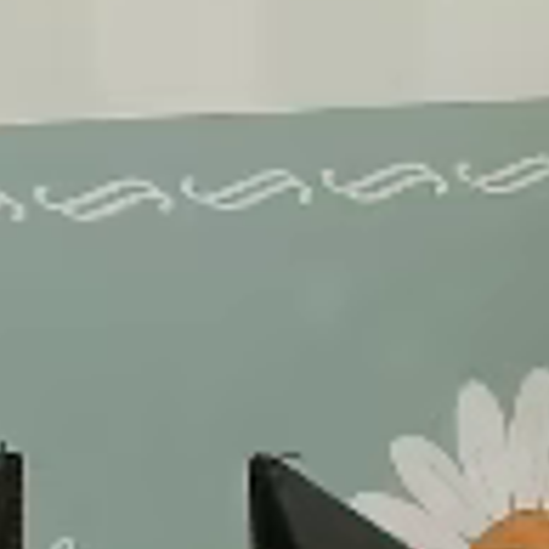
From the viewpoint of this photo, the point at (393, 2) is 13 in away.
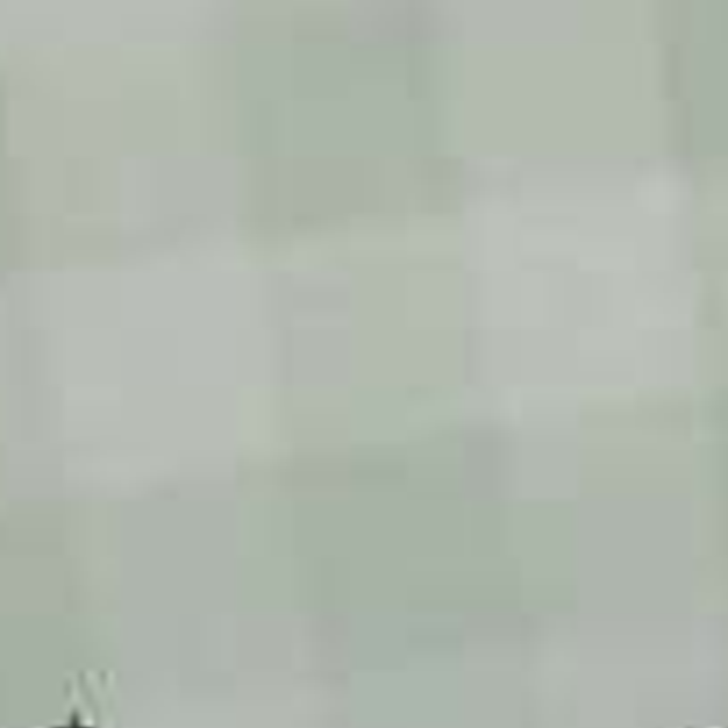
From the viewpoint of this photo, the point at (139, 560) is 12 in away.
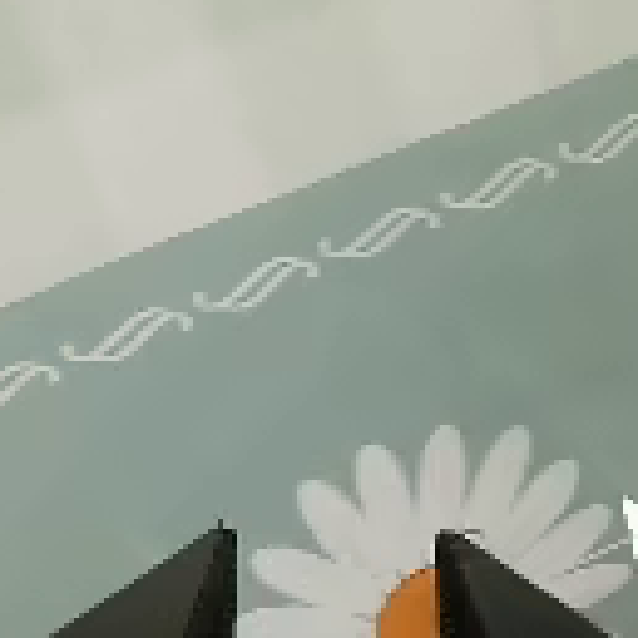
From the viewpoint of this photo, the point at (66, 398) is 11 in away.
